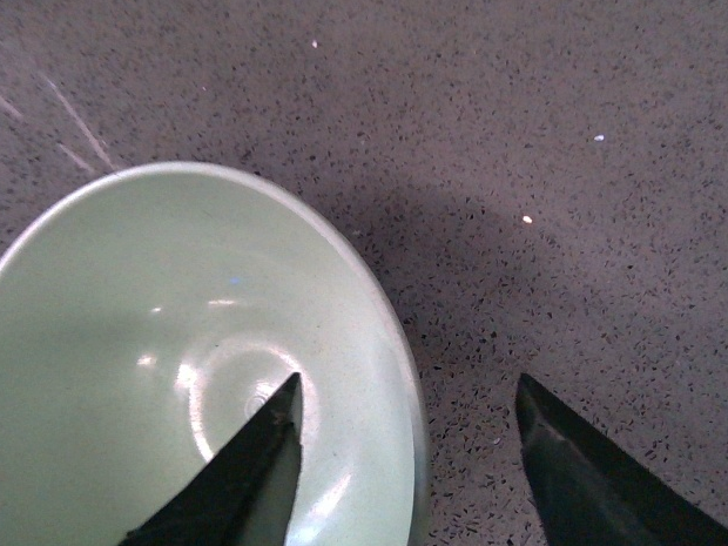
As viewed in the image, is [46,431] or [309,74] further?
[309,74]

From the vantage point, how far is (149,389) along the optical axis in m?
0.173

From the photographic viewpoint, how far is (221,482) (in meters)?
0.067

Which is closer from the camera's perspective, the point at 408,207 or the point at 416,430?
the point at 416,430

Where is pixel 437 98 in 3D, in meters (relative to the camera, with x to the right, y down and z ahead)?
(0.035, -0.083, 0.223)

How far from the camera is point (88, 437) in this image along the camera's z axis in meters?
0.156

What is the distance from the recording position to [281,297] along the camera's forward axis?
6.48 inches

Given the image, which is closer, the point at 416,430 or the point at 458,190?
the point at 416,430

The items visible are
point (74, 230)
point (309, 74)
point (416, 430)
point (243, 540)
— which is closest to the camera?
point (243, 540)

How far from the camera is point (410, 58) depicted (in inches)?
9.00

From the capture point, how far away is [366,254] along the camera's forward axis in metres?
0.201

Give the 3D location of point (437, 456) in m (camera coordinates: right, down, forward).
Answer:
(0.028, 0.071, 0.178)

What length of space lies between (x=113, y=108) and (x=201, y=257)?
0.374ft

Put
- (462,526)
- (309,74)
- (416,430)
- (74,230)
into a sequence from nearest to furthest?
(416,430)
(74,230)
(462,526)
(309,74)

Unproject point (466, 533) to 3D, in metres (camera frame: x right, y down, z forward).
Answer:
(0.038, 0.097, 0.171)

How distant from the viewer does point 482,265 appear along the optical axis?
0.201 metres

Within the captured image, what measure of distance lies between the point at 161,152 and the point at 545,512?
20.3 centimetres

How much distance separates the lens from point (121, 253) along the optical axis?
142 mm

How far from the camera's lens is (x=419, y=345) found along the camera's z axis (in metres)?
0.190

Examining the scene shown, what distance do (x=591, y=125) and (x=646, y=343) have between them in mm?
104

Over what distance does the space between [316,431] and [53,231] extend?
11.0 centimetres

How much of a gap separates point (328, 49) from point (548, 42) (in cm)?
11.0

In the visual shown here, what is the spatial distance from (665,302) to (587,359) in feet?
0.146
